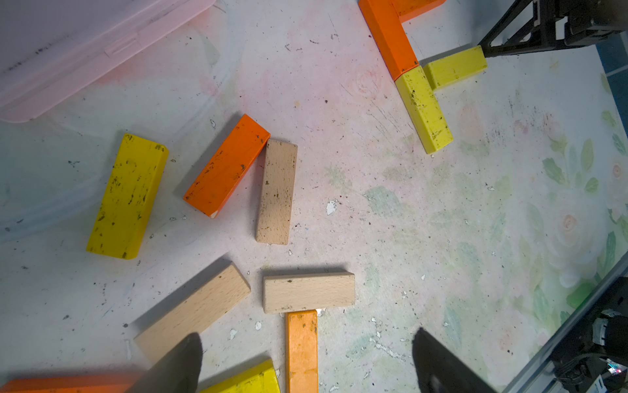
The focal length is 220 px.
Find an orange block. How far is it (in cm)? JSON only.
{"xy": [217, 182], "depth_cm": 18.8}
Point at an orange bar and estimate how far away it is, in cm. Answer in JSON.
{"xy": [384, 33], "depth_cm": 23.6}
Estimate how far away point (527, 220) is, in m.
0.305
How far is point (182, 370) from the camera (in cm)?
7.7
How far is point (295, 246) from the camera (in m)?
0.218
